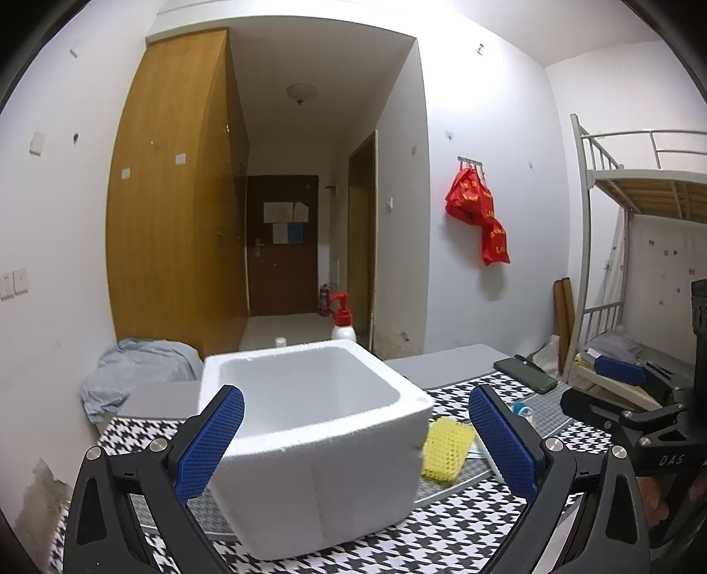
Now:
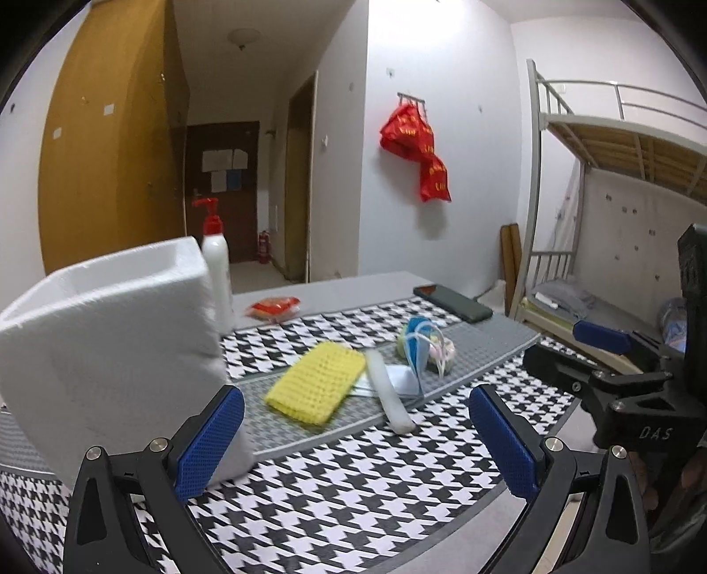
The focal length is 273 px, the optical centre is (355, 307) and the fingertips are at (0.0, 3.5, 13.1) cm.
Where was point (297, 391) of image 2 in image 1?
[433, 457]
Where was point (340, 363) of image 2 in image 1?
[457, 435]
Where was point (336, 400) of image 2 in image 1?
[461, 462]
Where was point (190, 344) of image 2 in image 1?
[413, 443]
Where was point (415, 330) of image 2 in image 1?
[518, 413]
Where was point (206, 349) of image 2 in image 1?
[419, 444]
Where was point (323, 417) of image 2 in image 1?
[455, 476]
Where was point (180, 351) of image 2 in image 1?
[406, 448]
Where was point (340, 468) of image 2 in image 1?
[467, 508]
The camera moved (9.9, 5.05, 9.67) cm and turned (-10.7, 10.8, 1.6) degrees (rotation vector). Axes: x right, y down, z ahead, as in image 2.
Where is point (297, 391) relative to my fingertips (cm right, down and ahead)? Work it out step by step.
In image 1: (433, 457)
Lens distortion: too large to triangulate
Depth by eye: about 25.1 cm
Right of the camera: about -5.5 cm
Down from the camera: about 8.1 cm
From the fingertips = (right, down, depth) - fingertips = (-5.5, 8.1, 25.1) - (0.0, 3.5, 13.1) = (-5.5, 4.6, 12.0) cm
If I closed now, would that point be between the fingertips? no
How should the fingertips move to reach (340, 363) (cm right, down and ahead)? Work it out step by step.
In image 1: (457, 435)
Lens distortion: too large to triangulate
Depth by eye: about 29.3 cm
Right of the camera = (x - centre x) * depth / focal length = (340 - 355) * 29.3 / 273 = -1.6 cm
Down from the camera = (y - centre y) * depth / focal length = (363 - 307) * 29.3 / 273 = 6.0 cm
From the fingertips = (right, down, depth) - fingertips = (-1.6, 6.0, 29.3) - (0.0, 3.5, 13.1) = (-1.6, 2.5, 16.2) cm
If I closed now, would that point be between the fingertips? no
